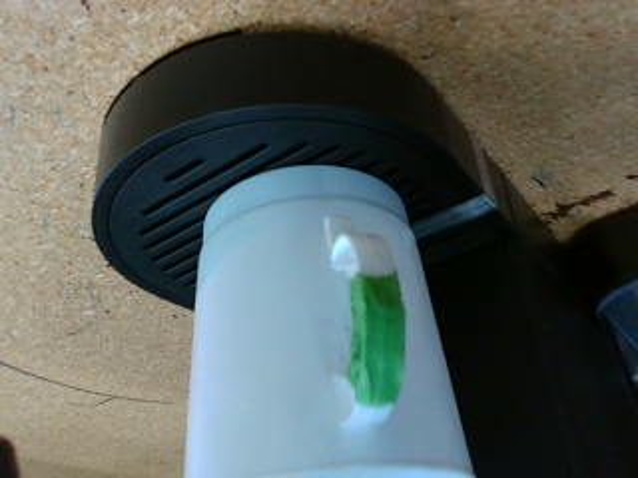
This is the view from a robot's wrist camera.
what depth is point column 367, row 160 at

167 mm

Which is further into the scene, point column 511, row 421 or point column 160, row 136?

Point column 511, row 421

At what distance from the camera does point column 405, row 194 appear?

182 mm

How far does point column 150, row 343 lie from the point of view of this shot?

328 mm

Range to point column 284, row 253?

148 mm

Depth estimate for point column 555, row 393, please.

179 mm

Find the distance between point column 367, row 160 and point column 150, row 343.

208 mm

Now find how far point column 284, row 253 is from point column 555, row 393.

93 mm

